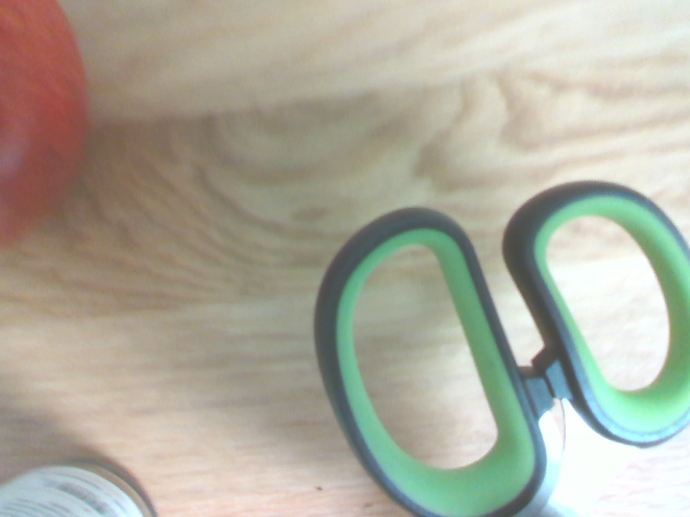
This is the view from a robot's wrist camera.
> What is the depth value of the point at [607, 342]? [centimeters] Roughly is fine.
19 cm from the camera.
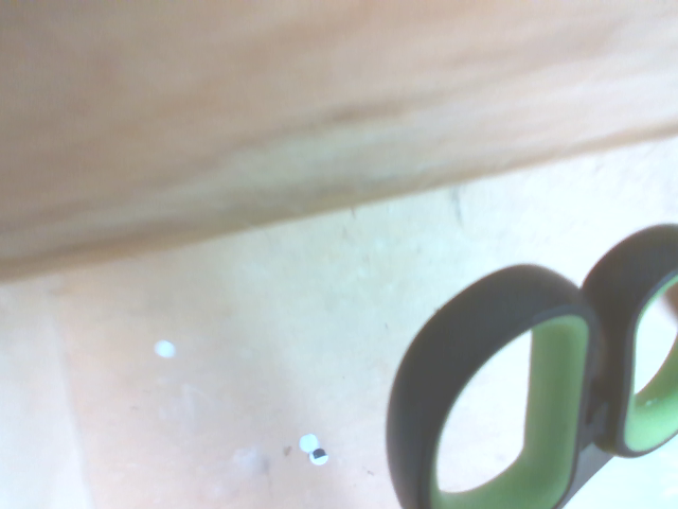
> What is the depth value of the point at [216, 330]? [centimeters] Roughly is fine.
32 cm from the camera.
